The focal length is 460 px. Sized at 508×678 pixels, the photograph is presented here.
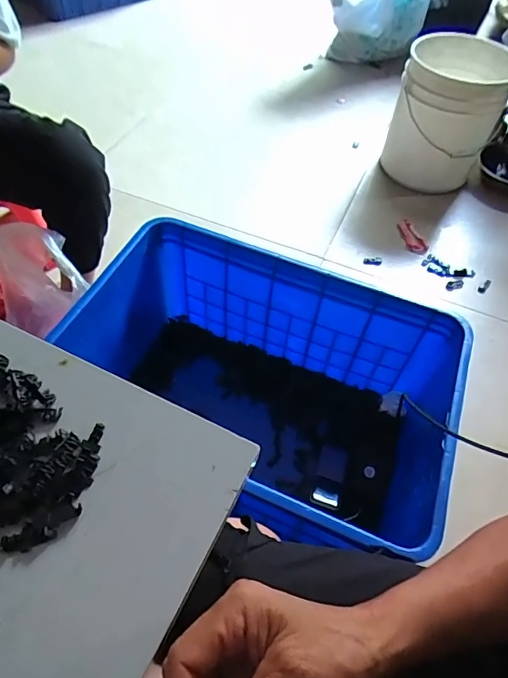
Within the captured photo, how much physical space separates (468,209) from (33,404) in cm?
142.3

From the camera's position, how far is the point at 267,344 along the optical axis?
101.7 centimetres

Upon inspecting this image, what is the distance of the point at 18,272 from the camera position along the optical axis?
81.2 cm

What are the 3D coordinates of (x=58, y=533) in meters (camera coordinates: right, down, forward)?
(-0.128, 0.127, 0.301)

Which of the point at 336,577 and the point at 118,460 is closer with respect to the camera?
the point at 118,460

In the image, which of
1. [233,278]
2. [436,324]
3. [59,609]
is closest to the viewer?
[59,609]

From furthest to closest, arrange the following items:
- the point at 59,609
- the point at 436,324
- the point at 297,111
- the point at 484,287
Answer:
the point at 297,111 > the point at 484,287 > the point at 436,324 > the point at 59,609

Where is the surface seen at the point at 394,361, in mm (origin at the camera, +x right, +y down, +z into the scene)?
(271, 43, 887)

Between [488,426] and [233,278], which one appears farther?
[488,426]

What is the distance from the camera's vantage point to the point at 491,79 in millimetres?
1210

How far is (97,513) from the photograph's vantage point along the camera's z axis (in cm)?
31.0

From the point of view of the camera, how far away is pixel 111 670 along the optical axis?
0.261 meters

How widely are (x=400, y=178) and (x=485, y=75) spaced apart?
341 mm

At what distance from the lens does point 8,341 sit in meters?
0.381

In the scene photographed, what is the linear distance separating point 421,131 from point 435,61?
0.174 meters

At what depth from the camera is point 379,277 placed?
128.8cm

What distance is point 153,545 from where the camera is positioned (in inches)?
11.93

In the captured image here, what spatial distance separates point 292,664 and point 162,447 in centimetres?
16.6

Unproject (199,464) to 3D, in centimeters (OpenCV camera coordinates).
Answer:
(-3.9, 9.2, 33.5)

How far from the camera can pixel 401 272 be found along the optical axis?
1.288m

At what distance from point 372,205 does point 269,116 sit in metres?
0.768

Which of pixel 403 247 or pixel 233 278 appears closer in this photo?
pixel 233 278

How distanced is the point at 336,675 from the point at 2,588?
0.203 m
